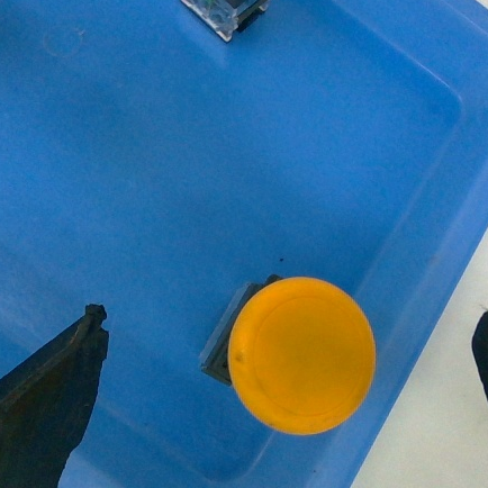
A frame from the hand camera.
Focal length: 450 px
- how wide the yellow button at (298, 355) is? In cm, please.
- 3.7cm.
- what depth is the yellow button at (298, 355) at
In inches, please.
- 4.2in.
